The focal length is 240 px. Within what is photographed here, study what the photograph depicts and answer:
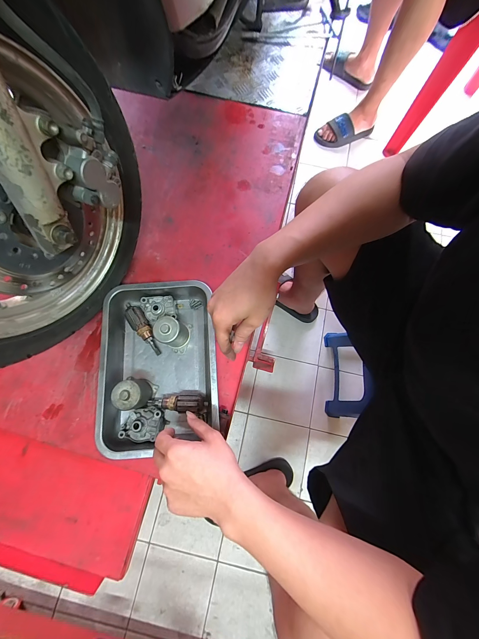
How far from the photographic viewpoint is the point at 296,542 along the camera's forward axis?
24.7 centimetres

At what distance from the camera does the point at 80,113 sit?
312mm

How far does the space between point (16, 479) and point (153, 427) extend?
0.906ft

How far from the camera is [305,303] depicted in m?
0.747

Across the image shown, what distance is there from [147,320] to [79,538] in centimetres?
39.5

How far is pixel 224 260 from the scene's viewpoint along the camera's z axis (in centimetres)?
54.2

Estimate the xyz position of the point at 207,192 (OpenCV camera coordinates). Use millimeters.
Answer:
(-76, -302, 581)

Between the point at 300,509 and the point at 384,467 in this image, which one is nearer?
the point at 384,467

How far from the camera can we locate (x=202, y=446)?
309mm

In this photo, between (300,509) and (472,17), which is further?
(472,17)

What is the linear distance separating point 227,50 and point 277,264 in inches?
28.80

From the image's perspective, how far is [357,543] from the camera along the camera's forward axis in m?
0.259

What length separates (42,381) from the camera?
477 millimetres

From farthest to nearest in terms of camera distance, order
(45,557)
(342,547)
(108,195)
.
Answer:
(45,557) > (108,195) > (342,547)

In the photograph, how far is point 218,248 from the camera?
1.799ft

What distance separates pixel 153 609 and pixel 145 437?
0.616 meters

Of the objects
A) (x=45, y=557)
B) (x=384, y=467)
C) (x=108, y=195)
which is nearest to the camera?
(x=108, y=195)

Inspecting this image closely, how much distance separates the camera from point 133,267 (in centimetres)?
53.8

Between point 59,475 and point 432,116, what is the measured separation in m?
1.863

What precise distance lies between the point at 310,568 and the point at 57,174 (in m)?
0.473

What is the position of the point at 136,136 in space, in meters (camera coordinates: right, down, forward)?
(-0.257, -0.455, 0.610)

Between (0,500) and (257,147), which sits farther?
(257,147)

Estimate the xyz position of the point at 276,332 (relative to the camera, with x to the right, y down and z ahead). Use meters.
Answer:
(0.125, 0.043, 0.829)
